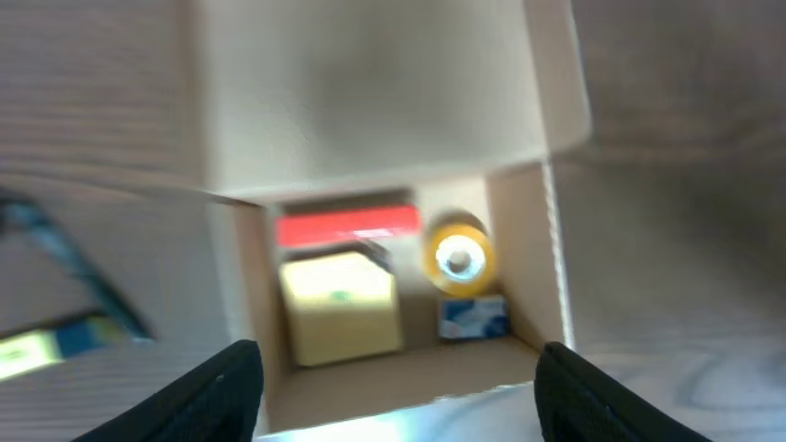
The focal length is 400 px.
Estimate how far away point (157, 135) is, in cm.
30.3
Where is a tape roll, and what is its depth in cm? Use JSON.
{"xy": [459, 252], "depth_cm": 32.2}
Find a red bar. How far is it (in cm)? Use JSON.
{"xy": [348, 226], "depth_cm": 28.7}
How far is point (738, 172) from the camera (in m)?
0.37
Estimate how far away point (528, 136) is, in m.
0.24
